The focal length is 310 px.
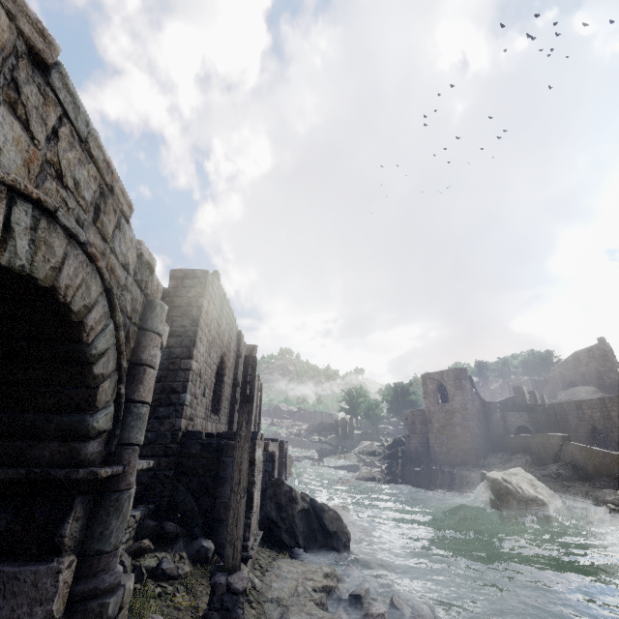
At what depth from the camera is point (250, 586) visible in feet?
26.2

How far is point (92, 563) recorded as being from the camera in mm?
4203

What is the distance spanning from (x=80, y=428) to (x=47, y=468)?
528 millimetres

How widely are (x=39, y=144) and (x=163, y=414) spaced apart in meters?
8.07

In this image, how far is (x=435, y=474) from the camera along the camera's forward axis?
35594 millimetres

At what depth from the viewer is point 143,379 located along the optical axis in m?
5.30

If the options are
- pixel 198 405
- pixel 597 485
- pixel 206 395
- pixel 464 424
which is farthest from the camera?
pixel 464 424

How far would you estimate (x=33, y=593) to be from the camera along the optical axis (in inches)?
139

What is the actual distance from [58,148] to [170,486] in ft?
28.3

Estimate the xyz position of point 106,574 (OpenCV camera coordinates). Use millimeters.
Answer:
(-2798, 3666, 4273)

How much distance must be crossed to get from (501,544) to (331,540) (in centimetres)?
1323

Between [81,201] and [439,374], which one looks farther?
[439,374]

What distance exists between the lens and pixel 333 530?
12078mm

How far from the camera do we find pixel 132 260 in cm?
507

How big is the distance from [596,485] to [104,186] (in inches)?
1411

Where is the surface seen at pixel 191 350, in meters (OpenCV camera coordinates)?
(-3.79, 1.33, 9.98)

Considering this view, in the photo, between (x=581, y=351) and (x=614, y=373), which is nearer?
(x=614, y=373)

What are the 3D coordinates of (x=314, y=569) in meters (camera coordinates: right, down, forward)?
(0.16, 8.02, 9.56)

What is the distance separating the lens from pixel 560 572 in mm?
14883

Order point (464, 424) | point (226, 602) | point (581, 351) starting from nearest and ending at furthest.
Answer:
point (226, 602) < point (464, 424) < point (581, 351)

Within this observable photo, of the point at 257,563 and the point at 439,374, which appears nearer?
the point at 257,563

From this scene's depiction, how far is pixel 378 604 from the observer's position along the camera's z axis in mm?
8555

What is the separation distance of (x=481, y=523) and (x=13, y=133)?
26.8m
